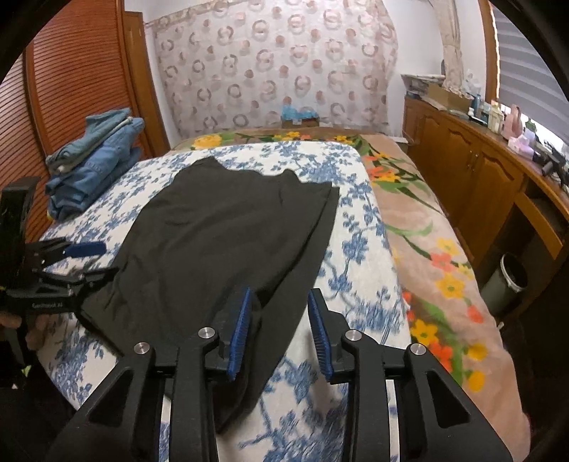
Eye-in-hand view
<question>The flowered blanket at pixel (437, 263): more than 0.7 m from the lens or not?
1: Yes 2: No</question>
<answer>2</answer>
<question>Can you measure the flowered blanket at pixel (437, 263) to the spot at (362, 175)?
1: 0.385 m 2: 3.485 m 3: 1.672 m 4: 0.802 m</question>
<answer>1</answer>
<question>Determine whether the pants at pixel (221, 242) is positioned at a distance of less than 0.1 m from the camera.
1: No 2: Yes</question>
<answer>1</answer>
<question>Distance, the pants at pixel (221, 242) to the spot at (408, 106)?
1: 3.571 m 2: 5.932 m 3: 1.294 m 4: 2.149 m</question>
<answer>4</answer>
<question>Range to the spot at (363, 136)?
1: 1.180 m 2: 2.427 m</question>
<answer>1</answer>
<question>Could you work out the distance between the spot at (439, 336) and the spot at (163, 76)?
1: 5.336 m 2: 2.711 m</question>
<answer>2</answer>
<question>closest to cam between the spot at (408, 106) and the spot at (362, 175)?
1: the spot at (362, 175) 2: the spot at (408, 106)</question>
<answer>1</answer>
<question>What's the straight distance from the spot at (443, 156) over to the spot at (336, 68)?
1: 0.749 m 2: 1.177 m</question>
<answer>2</answer>
